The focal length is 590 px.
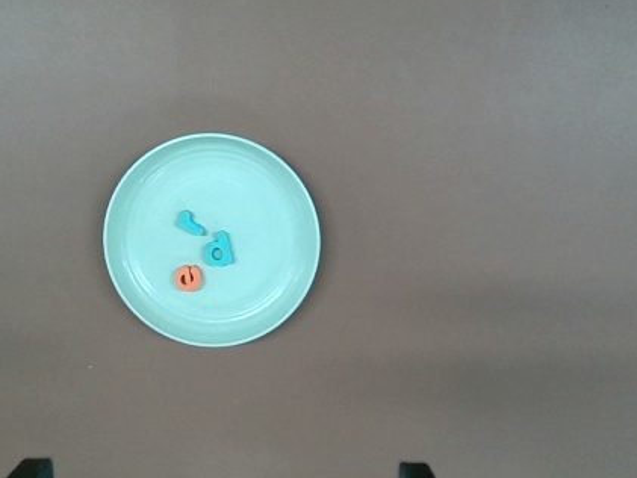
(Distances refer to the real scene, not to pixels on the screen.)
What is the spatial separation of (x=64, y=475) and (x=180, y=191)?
32.9 cm

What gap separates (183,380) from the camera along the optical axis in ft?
1.896

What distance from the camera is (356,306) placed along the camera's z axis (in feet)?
1.889

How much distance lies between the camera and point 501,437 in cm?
60.9

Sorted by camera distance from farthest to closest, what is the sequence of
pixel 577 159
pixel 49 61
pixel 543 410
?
pixel 543 410
pixel 577 159
pixel 49 61

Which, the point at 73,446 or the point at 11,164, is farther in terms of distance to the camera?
the point at 73,446

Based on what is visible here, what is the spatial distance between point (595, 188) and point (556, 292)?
105 millimetres

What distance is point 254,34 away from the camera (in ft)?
1.733

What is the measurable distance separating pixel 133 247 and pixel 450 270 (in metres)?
0.303

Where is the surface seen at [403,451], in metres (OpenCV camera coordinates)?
(0.087, 0.220, 0.604)

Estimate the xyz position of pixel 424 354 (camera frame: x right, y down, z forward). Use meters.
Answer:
(0.104, 0.116, 0.589)

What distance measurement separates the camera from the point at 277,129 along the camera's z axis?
0.544 metres

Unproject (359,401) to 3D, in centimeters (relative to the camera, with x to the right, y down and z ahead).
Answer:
(4.0, 16.5, 59.3)

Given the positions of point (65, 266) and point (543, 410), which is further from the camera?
point (543, 410)

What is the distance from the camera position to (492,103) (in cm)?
55.4

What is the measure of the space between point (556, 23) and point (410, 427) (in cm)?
40.6

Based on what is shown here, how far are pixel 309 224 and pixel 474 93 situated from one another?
0.192 metres

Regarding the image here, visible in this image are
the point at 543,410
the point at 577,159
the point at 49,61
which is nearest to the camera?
the point at 49,61

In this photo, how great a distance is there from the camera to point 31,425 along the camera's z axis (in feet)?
1.888

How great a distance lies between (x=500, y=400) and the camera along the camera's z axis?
0.602 m

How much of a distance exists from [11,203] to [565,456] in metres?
0.612

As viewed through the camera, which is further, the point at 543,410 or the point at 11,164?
the point at 543,410

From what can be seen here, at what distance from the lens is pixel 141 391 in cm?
57.7
